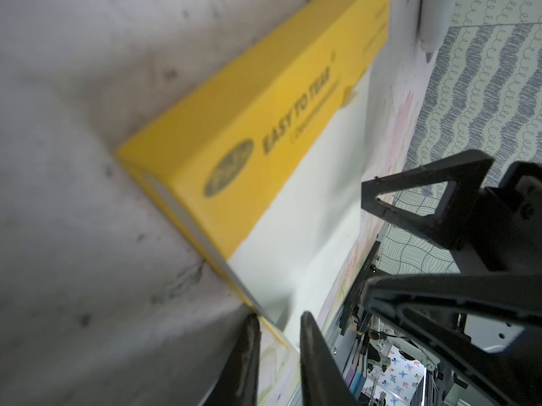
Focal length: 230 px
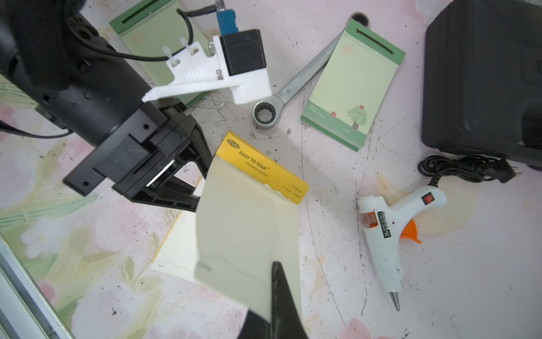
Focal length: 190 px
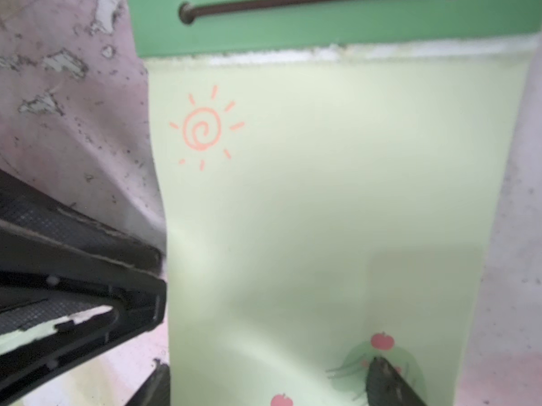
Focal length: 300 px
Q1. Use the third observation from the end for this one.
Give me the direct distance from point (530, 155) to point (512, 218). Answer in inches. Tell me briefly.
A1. Roughly 21.3 inches.

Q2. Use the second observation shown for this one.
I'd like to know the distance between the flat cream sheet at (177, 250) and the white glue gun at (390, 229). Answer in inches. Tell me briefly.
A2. Around 9.3 inches, point to point.

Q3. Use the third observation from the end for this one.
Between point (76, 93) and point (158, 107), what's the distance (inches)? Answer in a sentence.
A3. It comes to 0.4 inches.

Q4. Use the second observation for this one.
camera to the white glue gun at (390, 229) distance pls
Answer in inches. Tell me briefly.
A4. Roughly 9.0 inches.

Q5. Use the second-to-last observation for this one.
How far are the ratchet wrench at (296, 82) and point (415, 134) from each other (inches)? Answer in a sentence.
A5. It comes to 7.3 inches.

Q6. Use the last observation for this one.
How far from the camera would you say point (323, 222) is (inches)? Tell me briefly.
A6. 3.4 inches from the camera.

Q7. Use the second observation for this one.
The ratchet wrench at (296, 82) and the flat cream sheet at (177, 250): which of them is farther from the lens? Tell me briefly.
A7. Farther: the ratchet wrench

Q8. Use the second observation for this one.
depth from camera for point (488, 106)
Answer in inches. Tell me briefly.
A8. Around 8.3 inches.

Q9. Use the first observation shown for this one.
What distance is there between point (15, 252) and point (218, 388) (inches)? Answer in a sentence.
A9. I get 2.1 inches.

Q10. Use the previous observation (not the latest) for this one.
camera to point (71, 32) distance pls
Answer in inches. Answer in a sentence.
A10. I'd say 4.2 inches.

